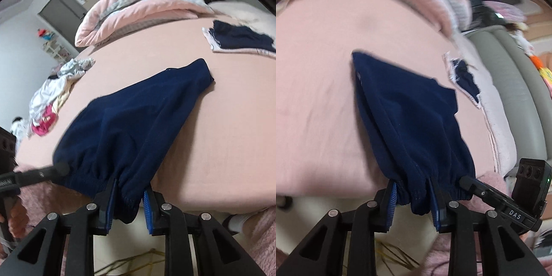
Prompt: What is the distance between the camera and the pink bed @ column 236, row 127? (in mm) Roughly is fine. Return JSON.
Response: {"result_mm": 138}

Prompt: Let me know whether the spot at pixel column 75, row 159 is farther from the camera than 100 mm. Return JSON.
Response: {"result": true}

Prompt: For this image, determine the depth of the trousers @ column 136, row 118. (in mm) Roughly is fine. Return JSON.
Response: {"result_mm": 168}

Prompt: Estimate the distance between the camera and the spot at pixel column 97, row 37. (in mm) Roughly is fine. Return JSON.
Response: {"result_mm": 652}

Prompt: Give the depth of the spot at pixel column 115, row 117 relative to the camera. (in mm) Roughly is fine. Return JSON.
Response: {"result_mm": 169}

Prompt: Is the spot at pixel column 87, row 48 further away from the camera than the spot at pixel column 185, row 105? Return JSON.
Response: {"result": true}

